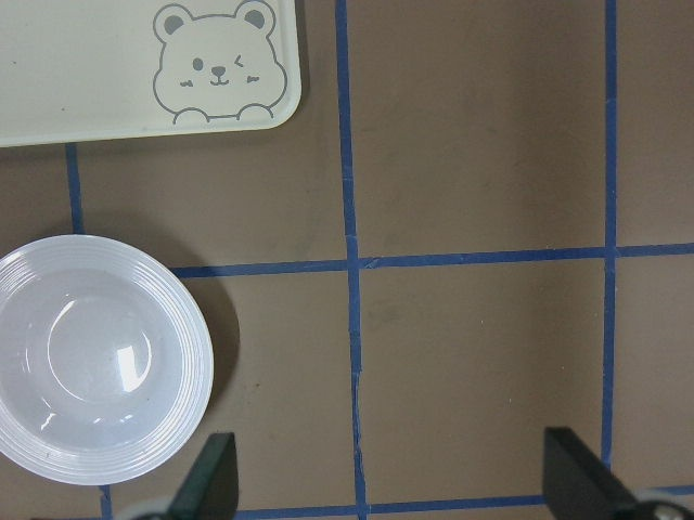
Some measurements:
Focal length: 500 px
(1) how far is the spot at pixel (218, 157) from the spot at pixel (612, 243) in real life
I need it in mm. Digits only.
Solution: 369
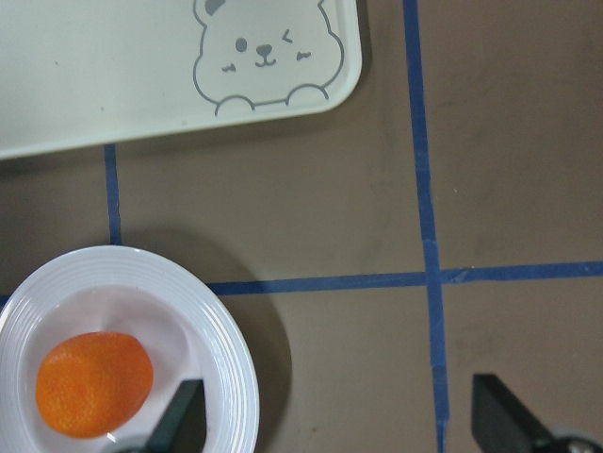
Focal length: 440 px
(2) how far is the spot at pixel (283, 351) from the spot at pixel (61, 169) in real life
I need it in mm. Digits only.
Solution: 235
